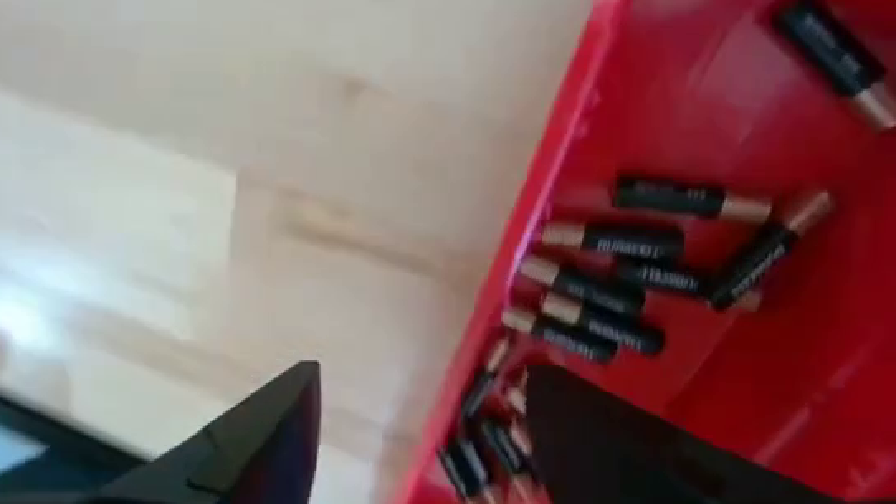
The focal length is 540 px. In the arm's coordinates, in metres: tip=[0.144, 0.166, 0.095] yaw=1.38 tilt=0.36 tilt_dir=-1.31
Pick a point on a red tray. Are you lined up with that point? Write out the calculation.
Red tray: pixel (691, 101)
Spot straight below the gripper: (501, 216)
Error right in the image ~ 0.051 m
Error up in the image ~ 0.040 m
Image right, in the arm's axes = (cos(yaw), sin(yaw)) = (cos(1.38), sin(1.38)) = (0.190, 0.982)
Image up, in the arm's axes = (-sin(yaw), cos(yaw)) = (-0.982, 0.190)
Move = error right * image right + error up * image up = 0.051 * (0.190, 0.982) + 0.040 * (-0.982, 0.190) = (-0.030, 0.058) m
Target = tip + move = (0.144, 0.166) + (-0.030, 0.058) = (0.114, 0.224) m
Distance to move = sqrt((-0.030)**2 + 0.058**2) = 0.065 m
Lined up (within 0.02 m)? 0.065 >= 0.02, so no
